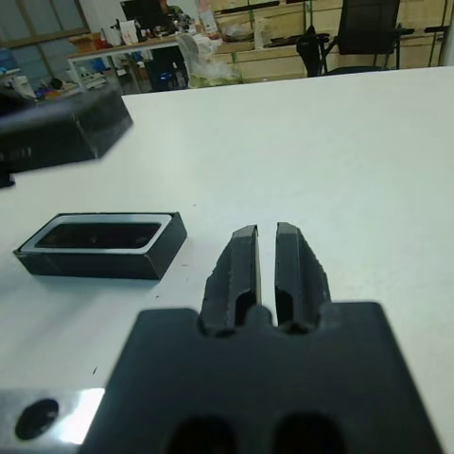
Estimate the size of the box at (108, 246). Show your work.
True size ≈ 10.8 cm
Edges: (21, 246), (180, 246)
Size in the image = 180 - 21 = 159 px
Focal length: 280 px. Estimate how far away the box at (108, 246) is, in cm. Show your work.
Distance from the camera = focal length × true size / size in the image = 280 × 10.8 / 159 = 19.0 cm
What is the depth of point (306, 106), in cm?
43.0
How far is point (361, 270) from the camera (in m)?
0.167
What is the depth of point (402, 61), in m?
2.227
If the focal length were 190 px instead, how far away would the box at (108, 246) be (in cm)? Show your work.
Distance from the camera = focal length × true size / size in the image = 190 × 10.8 / 159 = 12.9 cm
